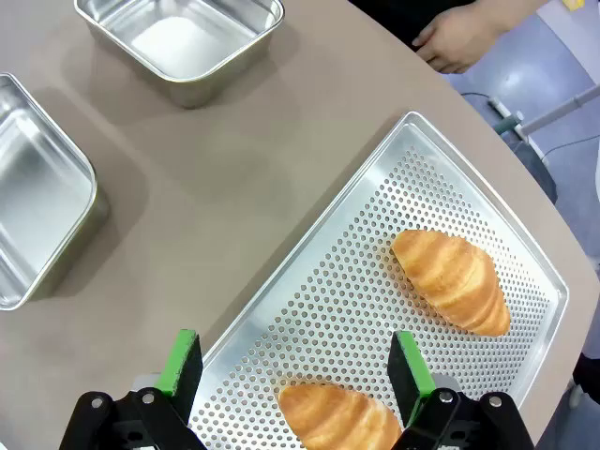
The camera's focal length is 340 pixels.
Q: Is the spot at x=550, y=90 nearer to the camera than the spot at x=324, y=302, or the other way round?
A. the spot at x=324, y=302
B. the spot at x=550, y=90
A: A
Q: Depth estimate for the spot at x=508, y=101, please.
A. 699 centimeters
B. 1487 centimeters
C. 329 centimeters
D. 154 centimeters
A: D
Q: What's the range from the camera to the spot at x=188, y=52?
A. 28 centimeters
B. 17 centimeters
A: A
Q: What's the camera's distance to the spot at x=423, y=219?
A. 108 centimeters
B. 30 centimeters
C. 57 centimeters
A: B
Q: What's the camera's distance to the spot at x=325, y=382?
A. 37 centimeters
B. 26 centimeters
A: B
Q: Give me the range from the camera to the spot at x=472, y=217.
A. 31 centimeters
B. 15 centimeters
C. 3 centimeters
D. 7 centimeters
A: A
